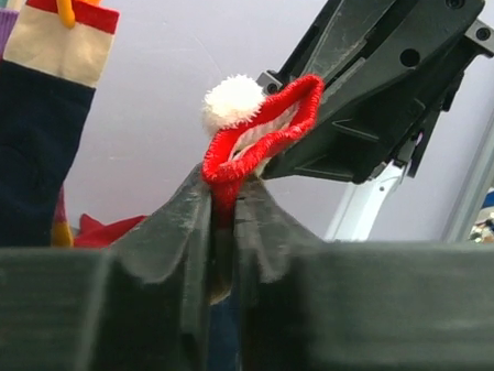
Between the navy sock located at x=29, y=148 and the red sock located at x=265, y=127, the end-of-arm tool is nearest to the red sock.
